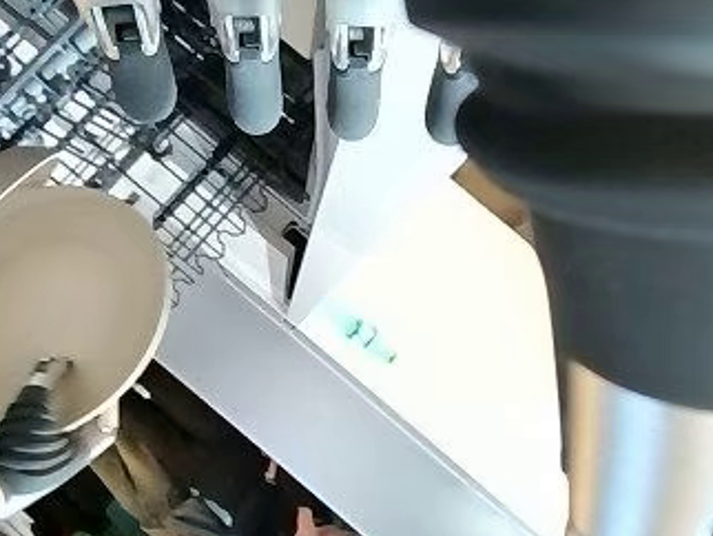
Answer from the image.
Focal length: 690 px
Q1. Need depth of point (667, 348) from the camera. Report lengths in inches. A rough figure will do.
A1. 3 inches

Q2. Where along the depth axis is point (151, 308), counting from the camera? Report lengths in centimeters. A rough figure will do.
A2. 45 centimeters

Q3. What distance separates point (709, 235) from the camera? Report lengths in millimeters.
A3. 70 millimeters

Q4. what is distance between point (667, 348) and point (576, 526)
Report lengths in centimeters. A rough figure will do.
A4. 6 centimeters

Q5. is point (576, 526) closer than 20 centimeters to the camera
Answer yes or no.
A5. yes

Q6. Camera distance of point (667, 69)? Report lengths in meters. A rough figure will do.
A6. 0.06 meters

